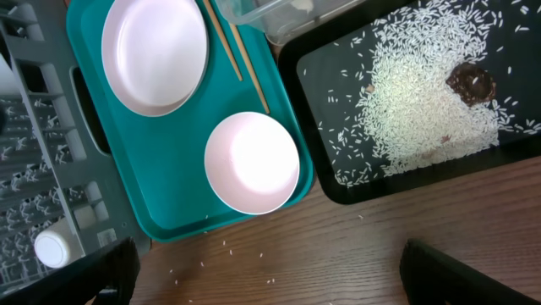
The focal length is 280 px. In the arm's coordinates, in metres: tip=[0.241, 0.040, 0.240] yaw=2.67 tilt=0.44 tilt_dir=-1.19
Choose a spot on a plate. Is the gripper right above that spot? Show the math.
Plate: at (155, 52)
Going straight down, the gripper lands at: (339, 153)
Error right in the picture ≈ -0.263 m
Error up in the picture ≈ 0.132 m
Picture right, in the arm's axes = (cos(yaw), sin(yaw)) = (cos(2.67), sin(2.67)) = (-0.891, 0.454)
Picture up, in the arm's axes = (-sin(yaw), cos(yaw)) = (-0.454, -0.891)
Move = error right × picture right + error up × picture up = -0.263 × (-0.891, 0.454) + 0.132 × (-0.454, -0.891) = (0.174, -0.237) m
Target = tip + move = (0.241, 0.040) + (0.174, -0.237) = (0.415, -0.197) m
Length of the move = √(0.174² + (-0.237)²) = 0.294 m
Lined up (within 0.02 m)? 0.294 ≥ 0.02, so no
